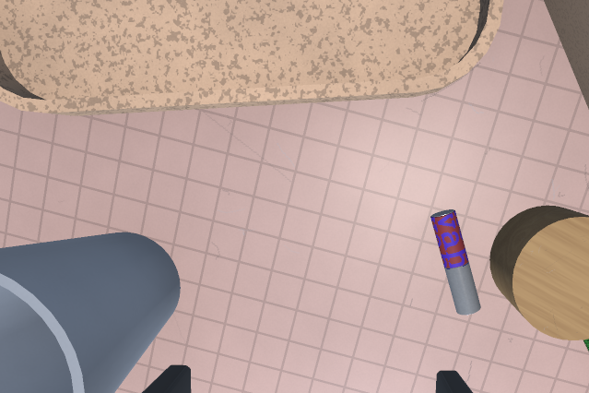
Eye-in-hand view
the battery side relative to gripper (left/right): right
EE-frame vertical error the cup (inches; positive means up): 1.2
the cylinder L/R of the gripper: right
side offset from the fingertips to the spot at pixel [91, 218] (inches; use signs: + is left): 4.0
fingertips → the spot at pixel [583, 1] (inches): 6.2
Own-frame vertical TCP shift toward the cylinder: up
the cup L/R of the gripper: left
